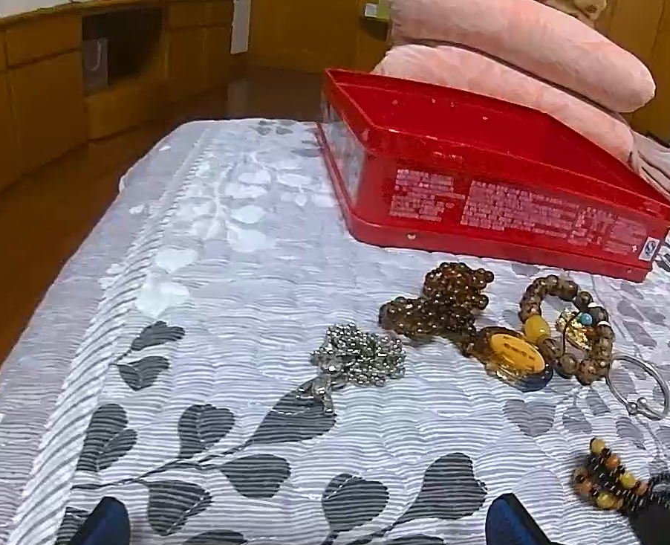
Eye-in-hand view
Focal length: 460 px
checking depth order, the long wooden cabinet seen at [10, 94] or point [206, 527] nearer the camera?
Options: point [206, 527] | the long wooden cabinet seen at [10, 94]

point [206, 527]

If I drew a straight line from the long wooden cabinet seen at [10, 94] to point [64, 447], how long would it be?
Options: 78.6 cm | 307.9 cm | 155.6 cm

155.6 cm

Depth estimate for point [64, 447], please.
Options: 12.2 cm | 7.7 cm

12.2 cm

